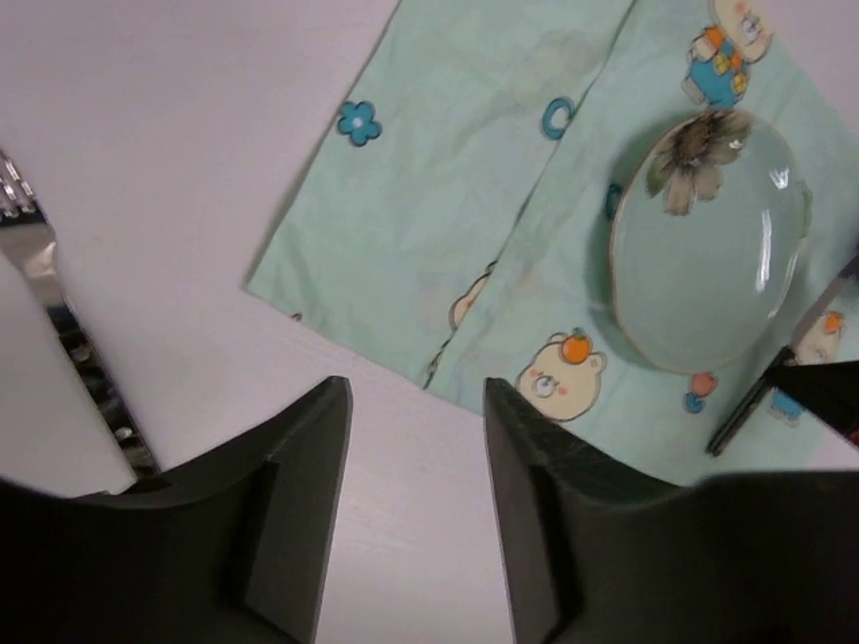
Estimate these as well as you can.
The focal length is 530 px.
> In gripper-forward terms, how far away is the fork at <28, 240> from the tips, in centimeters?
10.6 cm
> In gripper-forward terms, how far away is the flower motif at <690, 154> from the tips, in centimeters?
25.6 cm
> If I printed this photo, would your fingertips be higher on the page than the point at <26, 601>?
Yes
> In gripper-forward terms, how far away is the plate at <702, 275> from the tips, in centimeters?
21.3 cm
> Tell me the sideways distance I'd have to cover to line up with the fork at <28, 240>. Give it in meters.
0.184 m to the left
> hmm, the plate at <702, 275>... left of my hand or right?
Right
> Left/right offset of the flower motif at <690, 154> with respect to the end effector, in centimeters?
19.4 cm to the right
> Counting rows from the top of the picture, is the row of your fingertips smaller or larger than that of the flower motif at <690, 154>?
Larger
